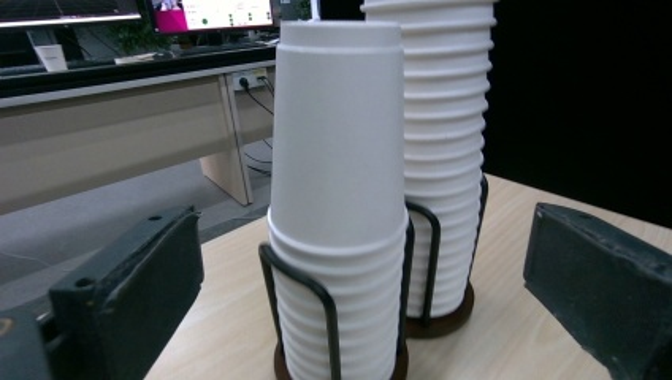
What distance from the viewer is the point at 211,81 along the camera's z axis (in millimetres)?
1516

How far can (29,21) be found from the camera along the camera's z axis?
4.531ft

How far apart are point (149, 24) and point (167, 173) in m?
0.948

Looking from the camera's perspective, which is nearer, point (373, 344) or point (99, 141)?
point (373, 344)

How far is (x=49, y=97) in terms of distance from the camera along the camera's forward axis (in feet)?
2.670

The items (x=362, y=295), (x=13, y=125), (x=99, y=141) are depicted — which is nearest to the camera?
(x=362, y=295)

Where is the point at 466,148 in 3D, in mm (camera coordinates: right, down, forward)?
(90, -29, 236)

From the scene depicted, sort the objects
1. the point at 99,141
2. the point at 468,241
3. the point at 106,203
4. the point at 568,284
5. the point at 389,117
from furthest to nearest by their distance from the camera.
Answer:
the point at 106,203 > the point at 99,141 > the point at 468,241 > the point at 389,117 > the point at 568,284

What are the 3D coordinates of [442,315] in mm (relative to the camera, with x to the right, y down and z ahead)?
(93, 110, 299)

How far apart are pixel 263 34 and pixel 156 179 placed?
45.03 inches

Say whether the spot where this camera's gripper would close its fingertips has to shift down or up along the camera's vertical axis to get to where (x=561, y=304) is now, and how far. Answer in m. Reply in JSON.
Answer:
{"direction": "down", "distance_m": 0.019}

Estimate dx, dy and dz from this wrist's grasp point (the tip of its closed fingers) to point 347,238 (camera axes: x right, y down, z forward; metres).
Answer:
(-0.004, 0.017, 0.065)

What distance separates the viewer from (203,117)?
1551 millimetres

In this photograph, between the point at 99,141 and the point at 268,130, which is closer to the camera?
the point at 99,141

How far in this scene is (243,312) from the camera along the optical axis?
1.103ft

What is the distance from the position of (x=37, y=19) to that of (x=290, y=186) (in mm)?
1839

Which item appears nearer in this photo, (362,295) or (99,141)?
(362,295)

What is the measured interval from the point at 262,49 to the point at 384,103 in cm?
106.7

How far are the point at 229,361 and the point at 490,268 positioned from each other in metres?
0.276

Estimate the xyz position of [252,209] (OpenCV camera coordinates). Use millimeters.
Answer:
(-439, 104, 1813)

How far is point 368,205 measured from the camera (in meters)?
0.173

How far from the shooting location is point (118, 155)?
1.387m

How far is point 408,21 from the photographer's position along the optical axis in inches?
8.03

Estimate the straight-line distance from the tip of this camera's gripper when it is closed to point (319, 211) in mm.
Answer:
62

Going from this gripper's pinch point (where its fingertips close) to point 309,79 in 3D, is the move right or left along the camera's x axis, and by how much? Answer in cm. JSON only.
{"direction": "left", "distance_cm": 2.1}

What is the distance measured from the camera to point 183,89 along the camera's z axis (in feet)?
4.757
